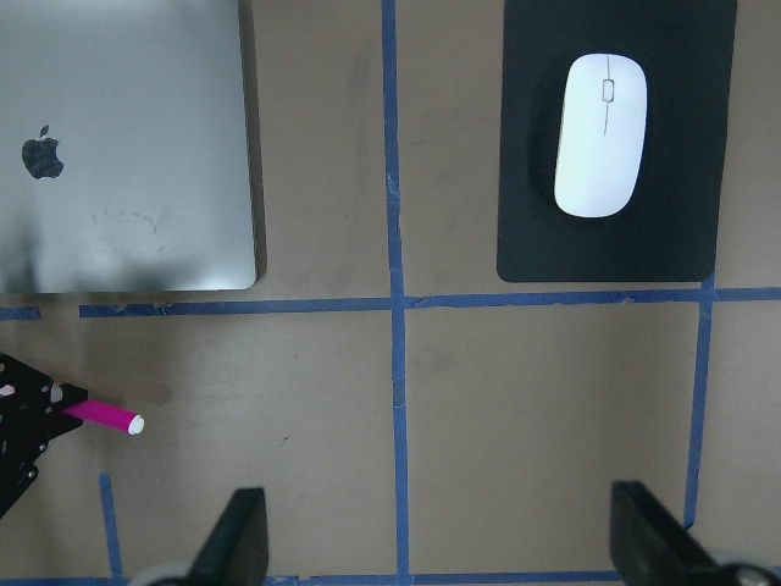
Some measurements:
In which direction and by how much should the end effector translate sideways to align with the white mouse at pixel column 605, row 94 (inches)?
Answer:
Laterally, the white mouse at pixel column 605, row 94 lies away from the gripper tips by 5 inches right.
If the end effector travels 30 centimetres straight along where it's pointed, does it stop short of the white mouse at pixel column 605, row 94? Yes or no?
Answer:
no
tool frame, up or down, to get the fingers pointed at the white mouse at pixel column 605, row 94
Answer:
In the gripper's own frame, pointing straight at the white mouse at pixel column 605, row 94 requires the gripper to move up.
